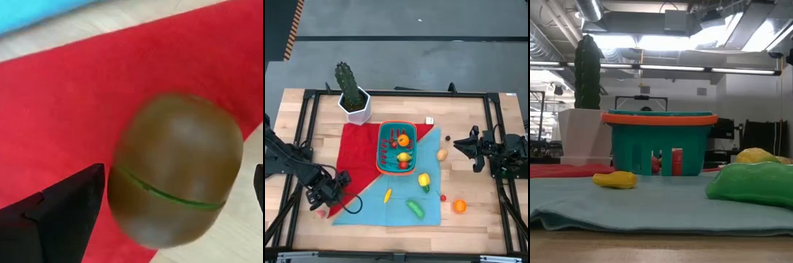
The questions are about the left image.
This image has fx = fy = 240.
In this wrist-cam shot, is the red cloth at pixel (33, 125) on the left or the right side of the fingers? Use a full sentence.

To line up with the red cloth at pixel (33, 125), the gripper must shift left.

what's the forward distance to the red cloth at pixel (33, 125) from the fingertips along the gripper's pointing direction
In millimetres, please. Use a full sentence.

Projected onto the approach axis, the distance from the fingertips to the red cloth at pixel (33, 125) comes to 23mm.

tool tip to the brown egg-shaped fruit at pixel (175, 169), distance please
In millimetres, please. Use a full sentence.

The brown egg-shaped fruit at pixel (175, 169) sits 28mm from the gripper's fingertips.

